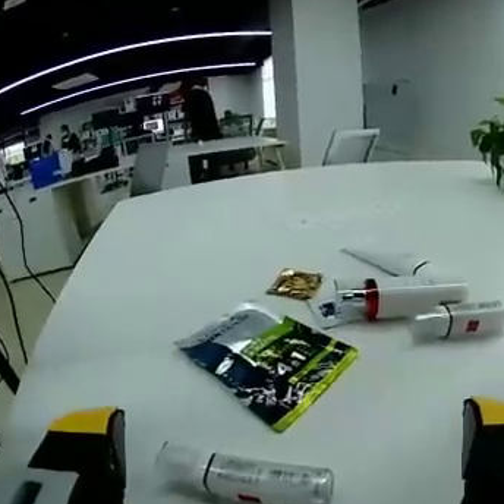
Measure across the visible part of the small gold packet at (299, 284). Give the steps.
Actual size ≈ 6.4 cm
Endpoints: (274, 281), (319, 288)
Apparent size = √((319 − 274)² + (288 − 281)²) = 46 px
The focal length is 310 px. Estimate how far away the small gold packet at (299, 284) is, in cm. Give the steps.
Depth = focal length × actual size / apparent size = 310 × 6.4 / 46 = 43.1 cm
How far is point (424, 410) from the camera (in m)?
0.229
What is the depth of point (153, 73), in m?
4.767
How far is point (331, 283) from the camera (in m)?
0.427
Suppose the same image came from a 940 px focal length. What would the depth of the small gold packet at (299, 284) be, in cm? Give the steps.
Depth = focal length × actual size / apparent size = 940 × 6.4 / 46 = 130.8 cm
